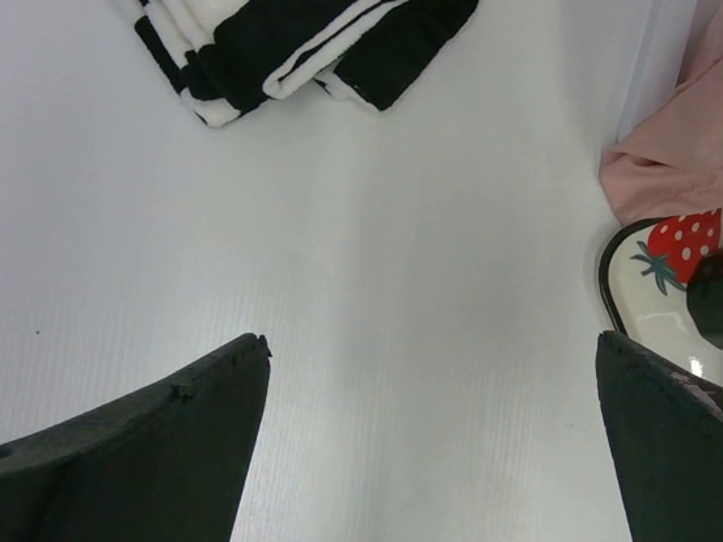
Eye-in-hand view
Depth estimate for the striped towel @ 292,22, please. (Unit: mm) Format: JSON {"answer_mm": 366}
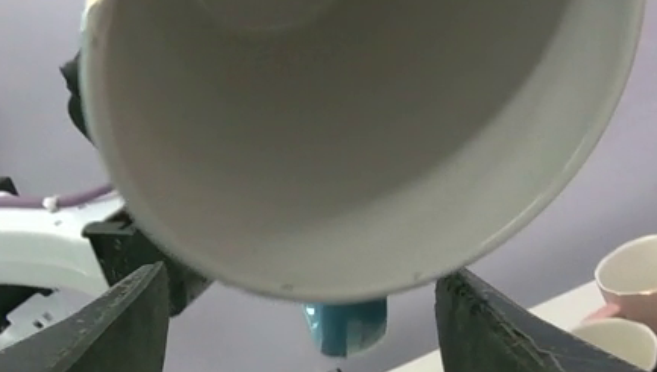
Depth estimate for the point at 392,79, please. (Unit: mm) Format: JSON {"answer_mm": 146}
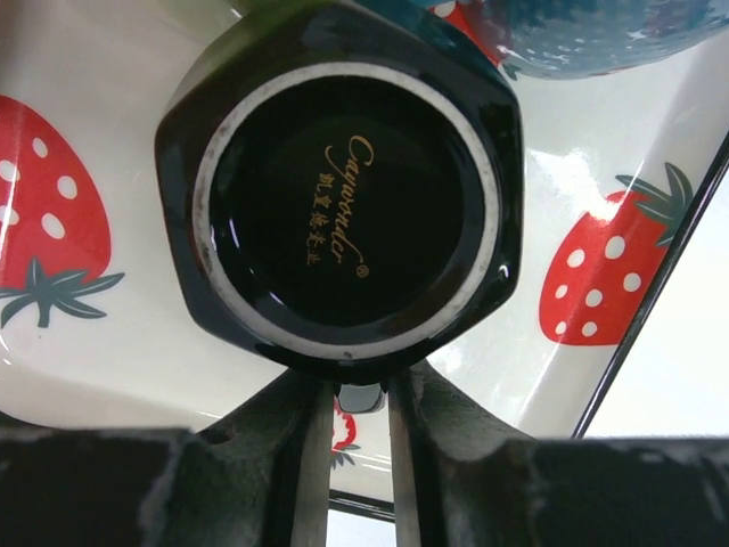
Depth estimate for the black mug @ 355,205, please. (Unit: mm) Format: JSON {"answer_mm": 84}
